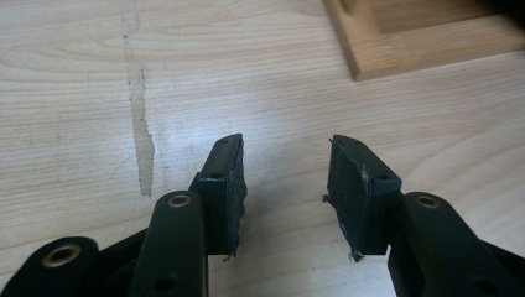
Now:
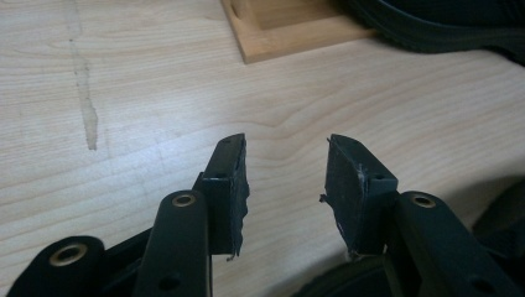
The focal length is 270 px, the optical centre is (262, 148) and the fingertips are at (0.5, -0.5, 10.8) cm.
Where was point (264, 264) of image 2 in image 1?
out of view
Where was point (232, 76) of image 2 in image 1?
[336, 97]
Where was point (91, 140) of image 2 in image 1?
[145, 180]
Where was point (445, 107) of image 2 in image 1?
out of view
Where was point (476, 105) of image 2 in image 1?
out of view
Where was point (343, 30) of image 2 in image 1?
[498, 37]
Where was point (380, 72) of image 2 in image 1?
out of view
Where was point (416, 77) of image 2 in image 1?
out of view
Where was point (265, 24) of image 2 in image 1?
[386, 24]
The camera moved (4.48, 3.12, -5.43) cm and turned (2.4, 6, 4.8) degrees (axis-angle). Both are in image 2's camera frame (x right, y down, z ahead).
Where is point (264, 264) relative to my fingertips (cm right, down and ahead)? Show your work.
In image 1: out of view, so can't triangulate
Estimated depth ~ 15.8 cm
Right of the camera = (x - centre x) * depth / focal length = (264 - 262) * 15.8 / 270 = 0.1 cm
Down from the camera = (y - centre y) * depth / focal length = (264 - 148) * 15.8 / 270 = 6.8 cm
From the fingertips = (right, down, depth) - fingertips = (0.1, 6.8, 15.8) - (0.5, -0.5, 10.8) = (-0.4, 7.3, 5.0) cm
Between the fingers? no
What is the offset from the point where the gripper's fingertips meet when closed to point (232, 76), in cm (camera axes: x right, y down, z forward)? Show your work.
In image 1: (336, 97)
Lens distortion: small
Without the rotation = (336, 97) rotated by (-2.4, -6, -4.8) degrees = (302, 105)
Parallax in x = 302 - 232 = 70 px
Pixels from centre = 302 - 262 = 40 px
Depth = (focal length * move right - pixels from centre * move ahead) / parallax = (270 * 4.48 - 40 * (-5.43)) / 70 = (1209.6 - (-217.2)) / 70 = 1426.8 / 70 = 20.4 cm
Right of the camera = (x - centre x) * depth / focal length = (232 - 262) * 20.4 / 270 = -2.3 cm
Down from the camera = (y - centre y) * depth / focal length = (76 - 148) * 20.4 / 270 = -5.4 cm
From the fingertips = (right, down, depth) - fingertips = (-2.3, -5.4, 20.4) - (0.5, -0.5, 10.8) = (-2.8, -4.9, 9.6) cm
Between the fingers? no
